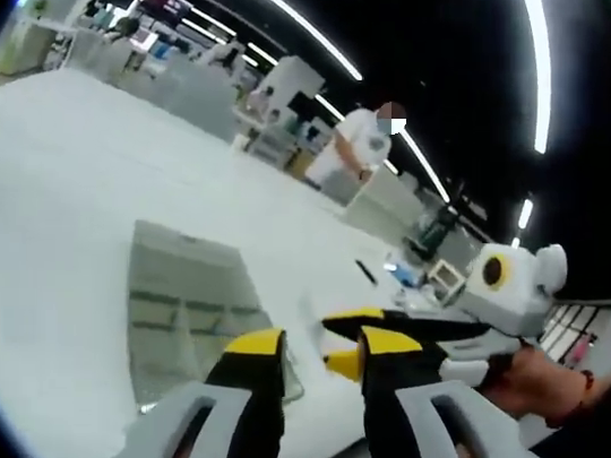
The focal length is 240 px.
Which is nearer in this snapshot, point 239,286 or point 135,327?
point 135,327

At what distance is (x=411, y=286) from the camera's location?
3.329 feet

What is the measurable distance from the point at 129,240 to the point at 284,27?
5.33 metres

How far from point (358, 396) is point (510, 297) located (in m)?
0.28

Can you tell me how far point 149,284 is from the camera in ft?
0.69

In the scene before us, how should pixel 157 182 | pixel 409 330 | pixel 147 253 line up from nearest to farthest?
1. pixel 409 330
2. pixel 147 253
3. pixel 157 182

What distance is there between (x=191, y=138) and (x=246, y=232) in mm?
532

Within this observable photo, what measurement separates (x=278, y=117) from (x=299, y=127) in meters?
0.43

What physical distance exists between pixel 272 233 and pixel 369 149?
1.31 m

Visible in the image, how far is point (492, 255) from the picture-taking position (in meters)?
0.14

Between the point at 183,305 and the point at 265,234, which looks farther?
the point at 265,234

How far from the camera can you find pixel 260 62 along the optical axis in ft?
13.64

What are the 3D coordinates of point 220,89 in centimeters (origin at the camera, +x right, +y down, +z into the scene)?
(-46.8, -73.8, 107.5)

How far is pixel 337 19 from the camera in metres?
2.74

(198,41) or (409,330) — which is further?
(198,41)

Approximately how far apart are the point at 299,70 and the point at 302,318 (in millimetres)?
5158

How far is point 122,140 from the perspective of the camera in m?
0.43

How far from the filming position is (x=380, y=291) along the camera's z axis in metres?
0.73

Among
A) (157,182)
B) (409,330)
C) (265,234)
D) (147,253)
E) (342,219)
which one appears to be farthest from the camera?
(342,219)

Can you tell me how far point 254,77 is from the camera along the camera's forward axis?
419.8 centimetres

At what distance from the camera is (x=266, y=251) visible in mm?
499

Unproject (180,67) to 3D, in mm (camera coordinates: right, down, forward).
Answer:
(-614, -767, 844)

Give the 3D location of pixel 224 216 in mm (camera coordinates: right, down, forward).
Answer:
(-176, -27, 502)
